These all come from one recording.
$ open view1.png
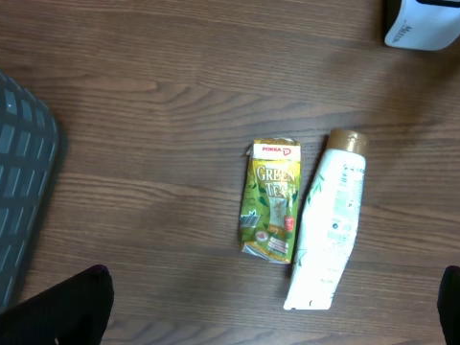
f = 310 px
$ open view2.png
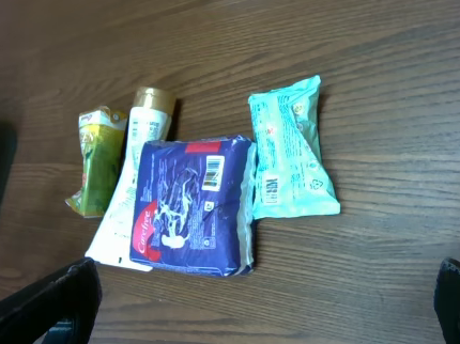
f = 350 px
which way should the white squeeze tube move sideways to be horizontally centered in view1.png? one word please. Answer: left
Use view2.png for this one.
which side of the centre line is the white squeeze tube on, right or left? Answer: left
